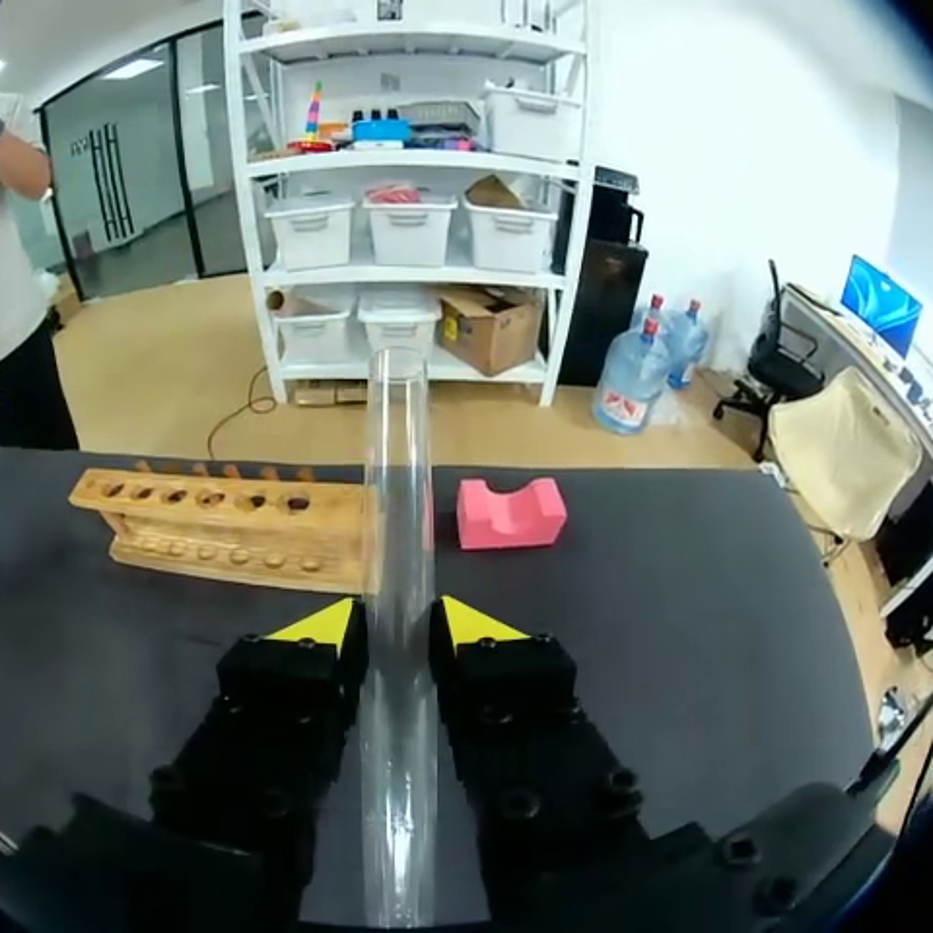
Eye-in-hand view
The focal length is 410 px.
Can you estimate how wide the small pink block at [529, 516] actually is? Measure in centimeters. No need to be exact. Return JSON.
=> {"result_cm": 4}
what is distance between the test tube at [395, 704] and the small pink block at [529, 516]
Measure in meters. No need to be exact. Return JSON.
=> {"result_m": 0.24}
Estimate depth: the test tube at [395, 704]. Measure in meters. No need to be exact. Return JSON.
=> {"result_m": 0.10}
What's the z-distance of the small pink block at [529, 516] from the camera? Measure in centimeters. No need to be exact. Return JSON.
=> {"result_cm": 31}
